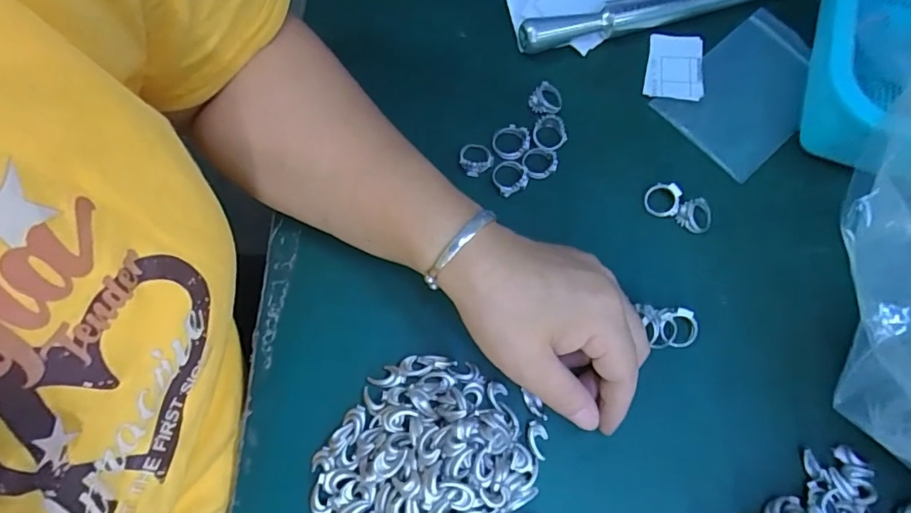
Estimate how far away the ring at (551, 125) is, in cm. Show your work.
Edges: (549, 114), (549, 150)
True size ≈ 2.4 cm
Size in pixels = 150 - 114 = 36 px
Focal length ≈ 510 px
Depth = focal length × true size / size in pixels = 510 × 2.4 / 36 = 34.0 cm
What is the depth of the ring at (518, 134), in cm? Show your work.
Edges: (491, 142), (530, 142)
True size ≈ 2.5 cm
Size in pixels = 530 - 491 = 39 px
Depth = focal length × true size / size in pixels = 510 × 2.5 / 39 = 32.7 cm
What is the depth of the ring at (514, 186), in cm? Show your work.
Edges: (493, 184), (525, 167)
True size ≈ 2.3 cm
Size in pixels = √((525 - 493)² + (184 - 167)²) = 36 px
Depth = focal length × true size / size in pixels = 510 × 2.3 / 36 = 32.6 cm
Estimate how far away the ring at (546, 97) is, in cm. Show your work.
Edges: (527, 101), (561, 101)
True size ≈ 2.3 cm
Size in pixels = 561 - 527 = 34 px
Depth = focal length × true size / size in pixels = 510 × 2.3 / 34 = 34.5 cm
